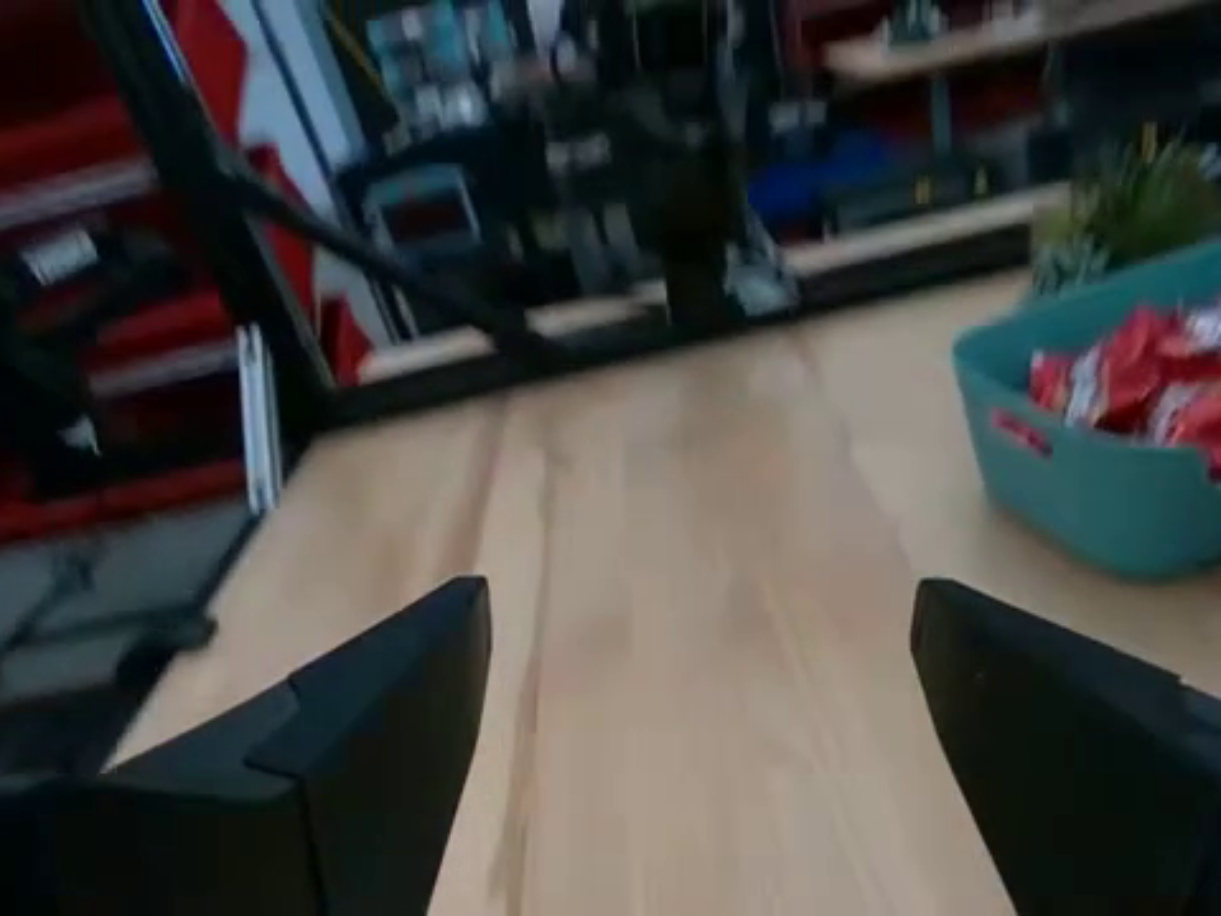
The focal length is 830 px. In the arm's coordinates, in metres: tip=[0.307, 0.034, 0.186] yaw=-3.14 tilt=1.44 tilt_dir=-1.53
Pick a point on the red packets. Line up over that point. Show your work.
Red packets: at (1209, 377)
Where the gripper would land: below the image
Error right in the image: about 0.210 m
Error up in the image: about 0.239 m
Image right, in the arm's axes = (cos(yaw), sin(yaw)) = (cos(-3.14), sin(-3.14)) = (-1.000, -0.002)
Image up, in the arm's axes = (-sin(yaw), cos(yaw)) = (0.002, -1.000)
Move = error right * image right + error up * image up = 0.210 * (-1.000, -0.002) + 0.239 * (0.002, -1.000) = (-0.210, -0.239) m
Goal = tip + move = (0.307, 0.034) + (-0.210, -0.239) = (0.097, -0.205) m
Distance to move = sqrt((-0.210)^2 + (-0.239)^2) = 0.318 m
Already lined up (within 0.02 m)? 0.318 >= 0.02, so no
